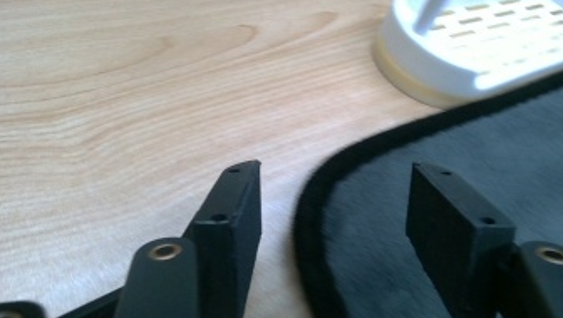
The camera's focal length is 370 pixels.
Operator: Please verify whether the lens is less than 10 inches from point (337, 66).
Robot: Yes.
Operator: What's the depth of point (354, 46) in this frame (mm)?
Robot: Around 191 millimeters.
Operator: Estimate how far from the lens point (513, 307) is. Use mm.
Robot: Estimated at 63 millimeters.
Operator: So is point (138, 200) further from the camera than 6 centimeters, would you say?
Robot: Yes.
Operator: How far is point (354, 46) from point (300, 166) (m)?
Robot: roughly 0.086 meters
